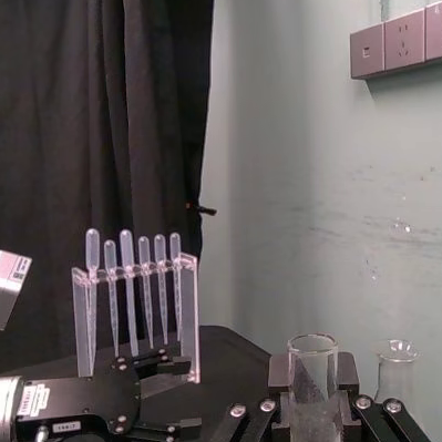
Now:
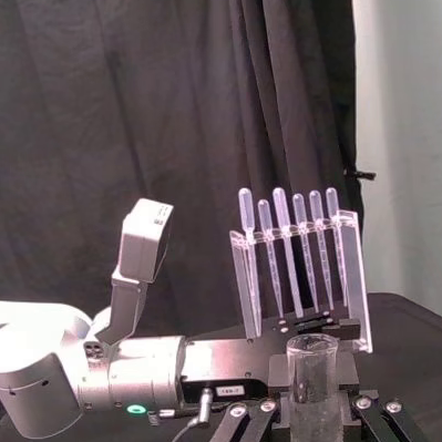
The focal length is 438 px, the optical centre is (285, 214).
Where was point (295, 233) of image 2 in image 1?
[138, 273]
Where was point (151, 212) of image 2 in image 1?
[10, 265]
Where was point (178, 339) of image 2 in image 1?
[16, 380]
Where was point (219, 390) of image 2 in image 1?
[55, 427]
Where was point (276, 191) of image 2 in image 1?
[123, 232]
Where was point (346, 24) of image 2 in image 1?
[203, 71]
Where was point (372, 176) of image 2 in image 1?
[213, 212]
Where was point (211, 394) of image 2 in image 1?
[46, 432]
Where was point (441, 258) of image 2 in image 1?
[267, 292]
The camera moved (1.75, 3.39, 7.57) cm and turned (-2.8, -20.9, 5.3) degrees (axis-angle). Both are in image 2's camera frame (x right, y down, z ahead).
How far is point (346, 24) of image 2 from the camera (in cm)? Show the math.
Same point in image 1: (203, 71)
Lens distortion: small
With the camera's turn undone = (203, 71) rotated by (2.8, 20.9, -5.3) degrees = (350, 49)
Parallax in y = 49 − 24 = 25 px
Pixels from centre = 49 − 214 = -165 px
Depth = (focal length × move down − pixels from centre × move ahead) ÷ parallax = (438 × 3.39 − (-165) × 7.57) ÷ 25 = (1484.82 − (-1249.05)) ÷ 25 = 2733.87 ÷ 25 = 109.4 cm
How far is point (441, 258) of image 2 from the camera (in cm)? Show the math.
Same point in image 1: (267, 292)
Lens distortion: small
With the camera's turn undone = (267, 292) rotated by (2.8, 20.9, -5.3) degrees = (438, 267)
Parallax in y = 267 − 258 = 9 px, too small to triangulate
Depth by eye ≈ 110.3 cm
